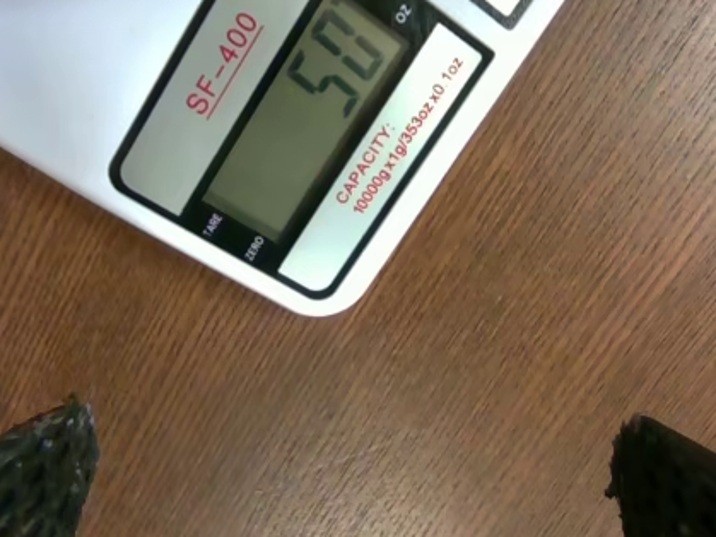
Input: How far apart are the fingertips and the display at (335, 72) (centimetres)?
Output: 7.4 centimetres.
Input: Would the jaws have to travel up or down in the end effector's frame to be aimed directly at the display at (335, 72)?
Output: Up.
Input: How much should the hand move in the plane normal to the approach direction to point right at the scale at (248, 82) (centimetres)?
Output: 2.3 centimetres to the left and 5.2 centimetres up.
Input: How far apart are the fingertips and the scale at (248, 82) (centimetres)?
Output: 7.4 centimetres.
